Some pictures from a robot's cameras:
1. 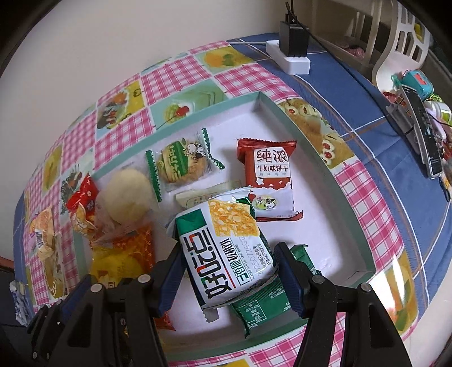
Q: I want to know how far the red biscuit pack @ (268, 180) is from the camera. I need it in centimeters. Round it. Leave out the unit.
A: 14
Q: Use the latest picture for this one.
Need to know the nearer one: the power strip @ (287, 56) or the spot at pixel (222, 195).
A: spot at pixel (222, 195)
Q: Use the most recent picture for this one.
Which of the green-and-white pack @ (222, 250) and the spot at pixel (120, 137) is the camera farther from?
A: spot at pixel (120, 137)
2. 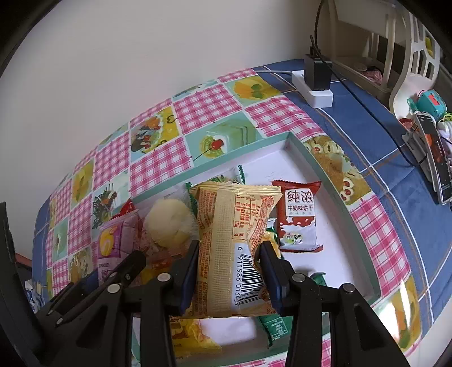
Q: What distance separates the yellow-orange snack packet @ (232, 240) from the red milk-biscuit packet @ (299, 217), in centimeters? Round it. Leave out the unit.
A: 10
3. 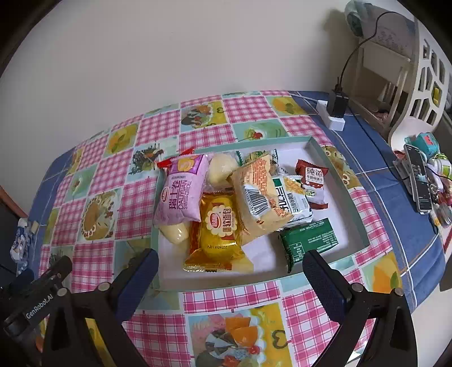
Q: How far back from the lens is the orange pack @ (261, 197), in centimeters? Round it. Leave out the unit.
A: 18
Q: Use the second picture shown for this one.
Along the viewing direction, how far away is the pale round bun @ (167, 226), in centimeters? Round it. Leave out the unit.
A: 18
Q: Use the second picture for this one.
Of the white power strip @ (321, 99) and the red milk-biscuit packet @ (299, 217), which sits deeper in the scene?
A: white power strip
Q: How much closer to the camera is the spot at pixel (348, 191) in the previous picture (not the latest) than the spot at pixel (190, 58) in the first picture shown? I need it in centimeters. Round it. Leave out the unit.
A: 10
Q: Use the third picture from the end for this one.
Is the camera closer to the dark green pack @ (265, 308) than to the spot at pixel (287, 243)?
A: Yes.
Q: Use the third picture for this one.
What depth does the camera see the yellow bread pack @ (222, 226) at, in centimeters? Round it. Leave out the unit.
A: 18
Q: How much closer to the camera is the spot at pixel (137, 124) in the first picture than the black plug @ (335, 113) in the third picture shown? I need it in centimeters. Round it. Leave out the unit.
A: 10
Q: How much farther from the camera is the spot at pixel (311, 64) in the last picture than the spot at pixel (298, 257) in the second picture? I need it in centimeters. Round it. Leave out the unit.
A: 24
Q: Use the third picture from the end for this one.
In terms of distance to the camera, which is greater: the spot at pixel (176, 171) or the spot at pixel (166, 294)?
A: spot at pixel (176, 171)
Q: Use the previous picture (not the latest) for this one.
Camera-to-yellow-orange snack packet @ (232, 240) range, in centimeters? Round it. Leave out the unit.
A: 9
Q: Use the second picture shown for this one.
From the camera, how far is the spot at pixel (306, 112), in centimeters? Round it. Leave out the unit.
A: 26
